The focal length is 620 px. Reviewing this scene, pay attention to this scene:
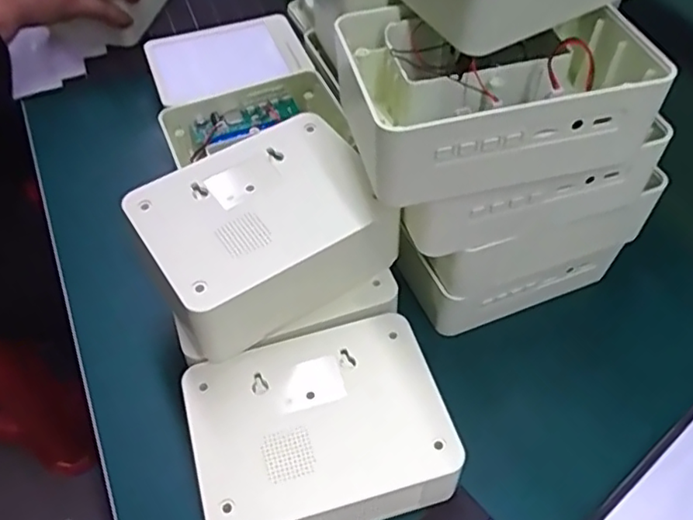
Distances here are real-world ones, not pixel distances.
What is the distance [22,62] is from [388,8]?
429 millimetres

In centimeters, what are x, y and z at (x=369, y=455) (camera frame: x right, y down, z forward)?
(1.2, 10.4, 32.3)

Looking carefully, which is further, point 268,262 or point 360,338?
point 360,338

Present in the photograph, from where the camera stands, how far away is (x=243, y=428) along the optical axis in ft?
1.100

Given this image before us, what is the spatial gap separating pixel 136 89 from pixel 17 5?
13.6 centimetres

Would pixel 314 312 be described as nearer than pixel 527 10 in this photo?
No

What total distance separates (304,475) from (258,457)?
0.028m

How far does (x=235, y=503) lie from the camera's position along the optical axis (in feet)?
1.013

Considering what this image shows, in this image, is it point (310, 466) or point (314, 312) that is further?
point (314, 312)

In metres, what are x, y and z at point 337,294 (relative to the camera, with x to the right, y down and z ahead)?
(-0.005, 0.021, 0.381)

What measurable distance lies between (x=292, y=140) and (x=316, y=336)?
124mm

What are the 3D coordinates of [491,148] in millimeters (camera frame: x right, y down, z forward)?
(67, -52, 294)

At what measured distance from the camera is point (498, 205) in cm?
33.6

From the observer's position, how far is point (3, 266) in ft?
2.632

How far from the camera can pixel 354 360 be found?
0.361m

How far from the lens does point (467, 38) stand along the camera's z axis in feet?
0.988

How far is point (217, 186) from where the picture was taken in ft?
1.200

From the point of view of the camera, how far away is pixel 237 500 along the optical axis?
1.017 ft

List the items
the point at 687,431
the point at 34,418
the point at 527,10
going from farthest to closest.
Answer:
the point at 34,418
the point at 687,431
the point at 527,10

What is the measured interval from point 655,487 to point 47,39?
639 mm

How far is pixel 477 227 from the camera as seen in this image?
13.58 inches

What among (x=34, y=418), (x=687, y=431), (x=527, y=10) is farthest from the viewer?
(x=34, y=418)

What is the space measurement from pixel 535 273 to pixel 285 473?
207mm
